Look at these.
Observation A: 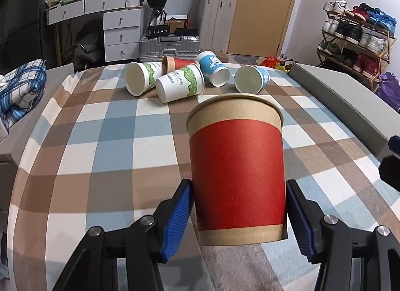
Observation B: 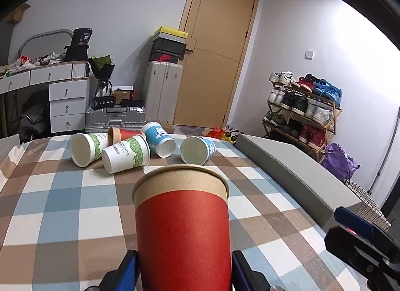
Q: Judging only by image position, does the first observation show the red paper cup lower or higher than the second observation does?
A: higher
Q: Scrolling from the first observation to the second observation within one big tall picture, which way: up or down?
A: up
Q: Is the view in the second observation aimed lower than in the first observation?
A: no
